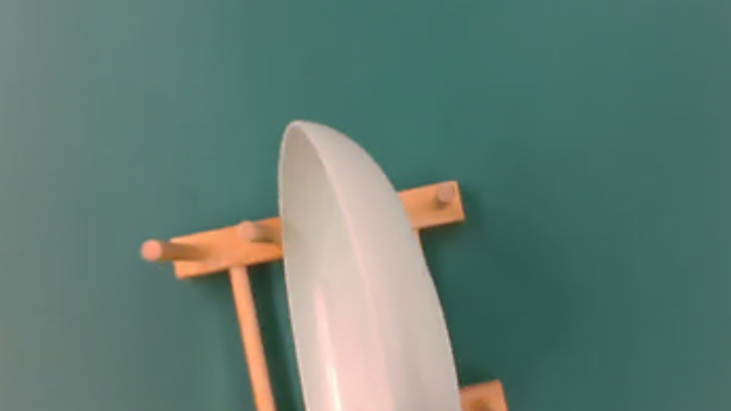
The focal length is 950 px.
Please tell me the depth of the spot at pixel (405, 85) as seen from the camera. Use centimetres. roughly 53.5 centimetres
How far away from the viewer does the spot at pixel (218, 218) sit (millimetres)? roughly 535 millimetres
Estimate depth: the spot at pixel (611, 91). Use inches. roughly 20.8 inches
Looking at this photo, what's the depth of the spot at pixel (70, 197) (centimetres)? roughly 54.0 centimetres
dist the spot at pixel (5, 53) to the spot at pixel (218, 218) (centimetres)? roughly 14.9 centimetres
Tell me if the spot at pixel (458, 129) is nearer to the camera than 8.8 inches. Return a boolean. false
